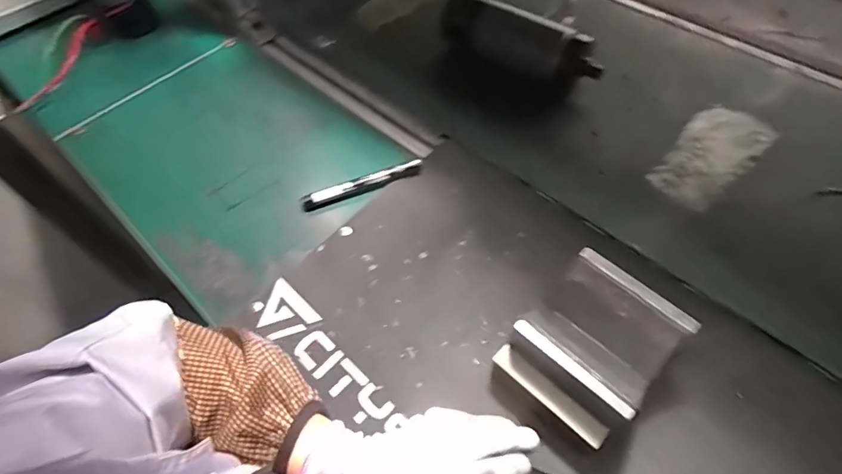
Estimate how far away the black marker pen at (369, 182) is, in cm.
54.5
